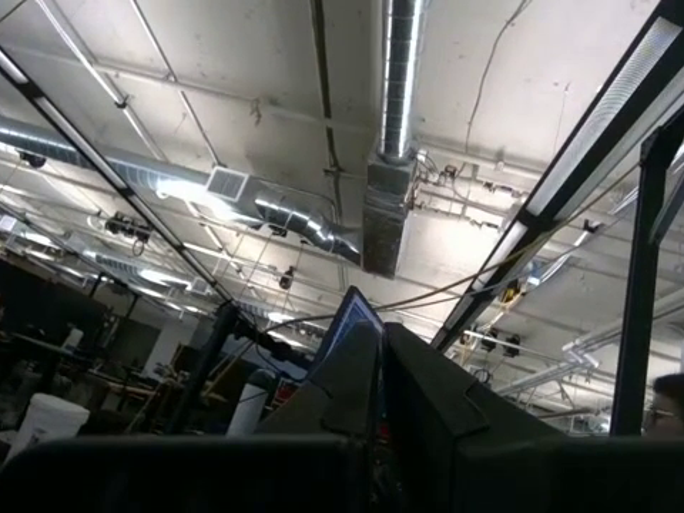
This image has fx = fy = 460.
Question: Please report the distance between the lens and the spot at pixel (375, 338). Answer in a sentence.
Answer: Along the camera's viewing axis, the spot at pixel (375, 338) is 0.094 m out.

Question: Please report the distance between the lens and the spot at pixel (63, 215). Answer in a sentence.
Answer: Along the camera's viewing axis, the spot at pixel (63, 215) is 5.197 m out.

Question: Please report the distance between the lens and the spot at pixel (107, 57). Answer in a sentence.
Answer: Along the camera's viewing axis, the spot at pixel (107, 57) is 3.042 m out.

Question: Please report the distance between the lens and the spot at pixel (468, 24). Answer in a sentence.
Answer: Along the camera's viewing axis, the spot at pixel (468, 24) is 2.088 m out.

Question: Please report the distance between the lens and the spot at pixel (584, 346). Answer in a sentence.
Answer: Along the camera's viewing axis, the spot at pixel (584, 346) is 4.178 m out.

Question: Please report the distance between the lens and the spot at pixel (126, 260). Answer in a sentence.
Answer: Along the camera's viewing axis, the spot at pixel (126, 260) is 5.180 m out.

